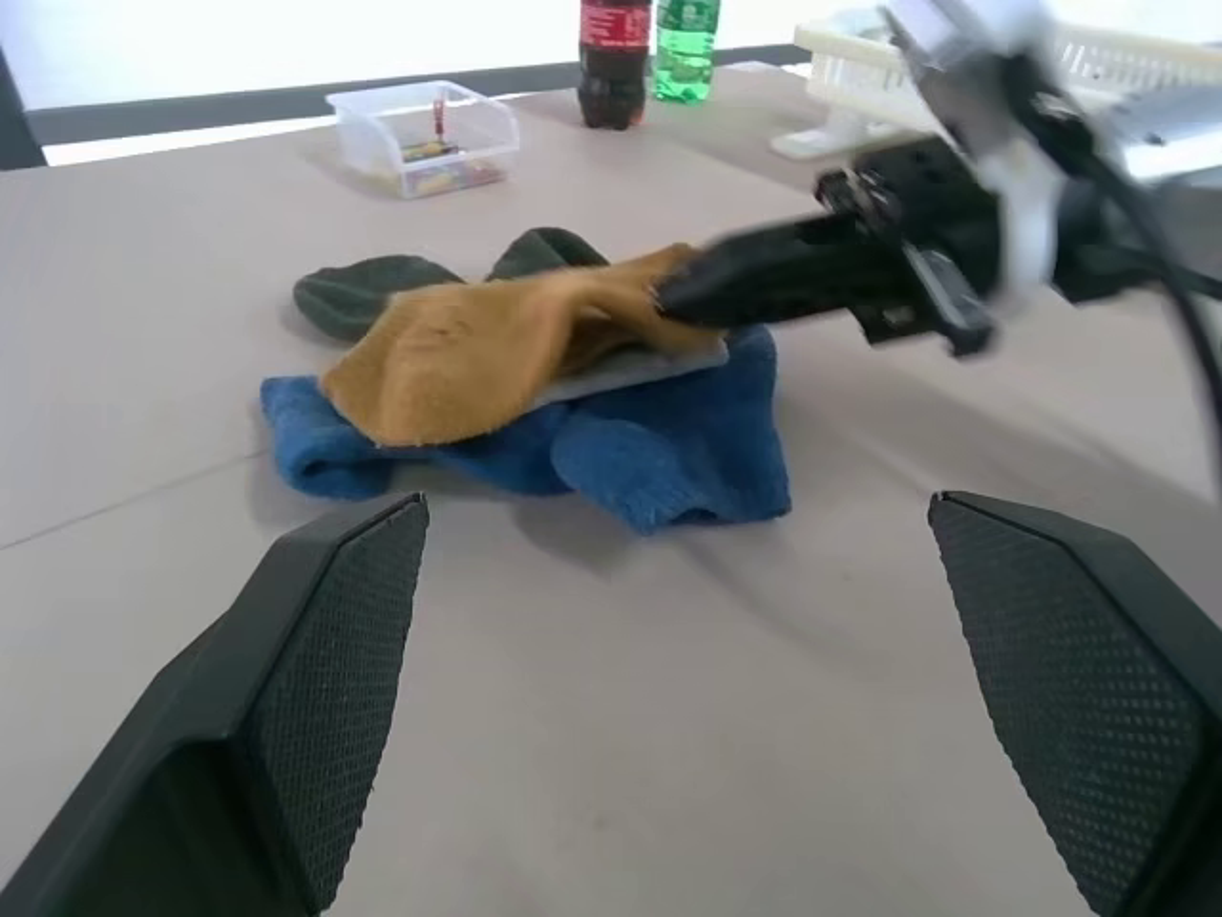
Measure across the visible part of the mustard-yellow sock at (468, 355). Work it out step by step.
True size ~ 12.5 cm
Endpoints: (326, 396), (655, 302)
Apparent size = sqrt((655 - 326)**2 + (396 - 302)**2) = 342 px
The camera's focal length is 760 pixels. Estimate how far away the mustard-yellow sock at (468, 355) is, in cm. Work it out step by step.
Distance from the camera = focal length * true size / apparent size = 760 * 12.5 / 342 = 27.8 cm
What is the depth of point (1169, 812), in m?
0.061
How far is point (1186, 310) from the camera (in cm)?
22.5
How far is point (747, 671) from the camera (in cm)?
22.3
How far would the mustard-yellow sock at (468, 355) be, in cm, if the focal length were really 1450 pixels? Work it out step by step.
Distance from the camera = focal length * true size / apparent size = 1450 * 12.5 / 342 = 53.0 cm
